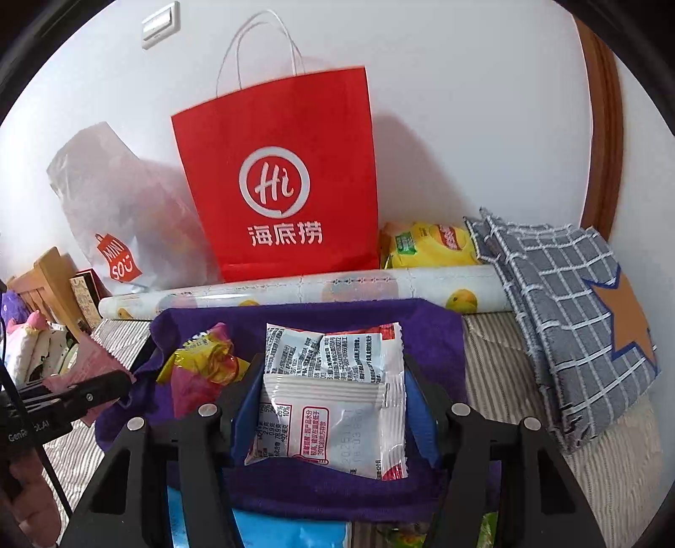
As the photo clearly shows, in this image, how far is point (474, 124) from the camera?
291 mm

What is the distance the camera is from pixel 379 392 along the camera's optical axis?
0.313 feet

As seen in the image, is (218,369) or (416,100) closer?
(218,369)

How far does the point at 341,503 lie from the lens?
0.146 metres

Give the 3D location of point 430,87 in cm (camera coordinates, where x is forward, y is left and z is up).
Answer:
(26.9, -14.2, 30.0)

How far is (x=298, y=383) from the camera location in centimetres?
9.7

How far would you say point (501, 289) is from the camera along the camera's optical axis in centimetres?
26.4

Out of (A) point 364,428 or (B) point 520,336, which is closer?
(A) point 364,428

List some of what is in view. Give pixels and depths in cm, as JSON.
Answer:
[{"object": "red paper carrier bag", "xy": [278, 176], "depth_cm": 25.9}]

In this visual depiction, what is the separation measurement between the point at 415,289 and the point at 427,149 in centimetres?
22.7

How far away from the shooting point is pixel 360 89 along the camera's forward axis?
185 millimetres

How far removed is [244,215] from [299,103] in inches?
5.85

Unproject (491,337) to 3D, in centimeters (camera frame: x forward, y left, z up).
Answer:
(25.8, -18.3, -5.1)

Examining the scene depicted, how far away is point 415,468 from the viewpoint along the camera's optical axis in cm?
15.6

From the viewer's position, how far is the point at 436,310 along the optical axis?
25.2 centimetres

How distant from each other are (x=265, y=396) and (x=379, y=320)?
0.191 metres

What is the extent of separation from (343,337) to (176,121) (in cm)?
30.5

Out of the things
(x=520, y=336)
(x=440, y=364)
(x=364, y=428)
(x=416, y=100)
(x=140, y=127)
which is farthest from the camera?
(x=140, y=127)
